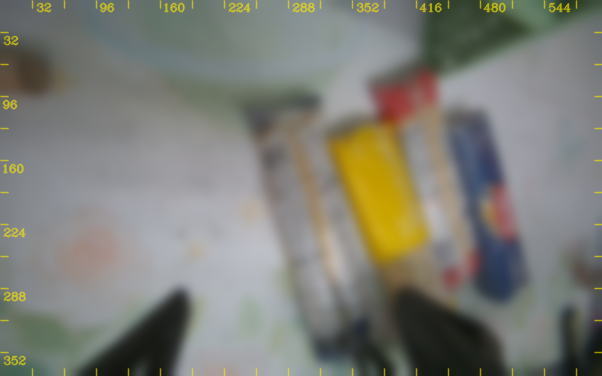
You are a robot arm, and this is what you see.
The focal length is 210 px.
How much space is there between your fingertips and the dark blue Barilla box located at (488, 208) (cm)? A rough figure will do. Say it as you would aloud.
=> thirty-three centimetres
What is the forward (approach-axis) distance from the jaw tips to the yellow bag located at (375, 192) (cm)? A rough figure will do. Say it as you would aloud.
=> fifteen centimetres
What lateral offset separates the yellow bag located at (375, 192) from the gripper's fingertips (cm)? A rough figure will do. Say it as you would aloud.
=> right: nine centimetres
